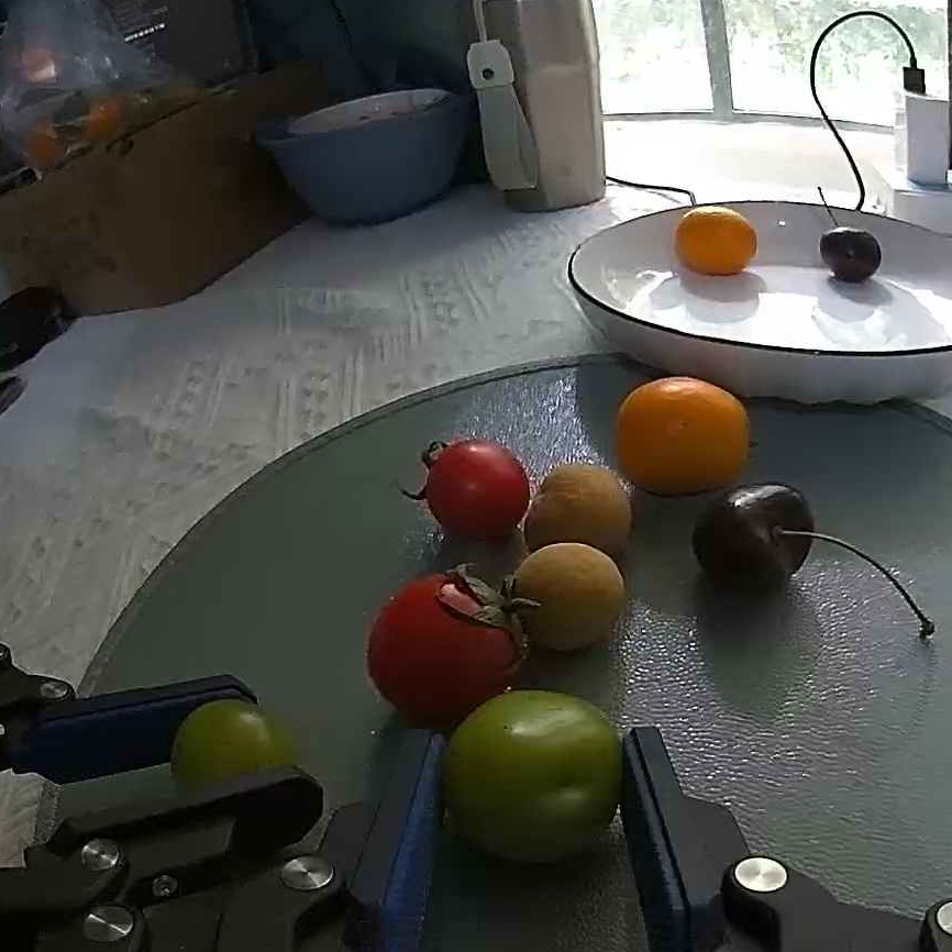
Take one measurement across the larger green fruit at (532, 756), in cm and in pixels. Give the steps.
True size ≈ 3.1 cm
Edges: (532, 690), (532, 862)
Size in the image = 862 − 690 = 172 px
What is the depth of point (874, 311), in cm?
23.8
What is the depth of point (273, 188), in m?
0.444
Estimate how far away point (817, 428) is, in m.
0.198
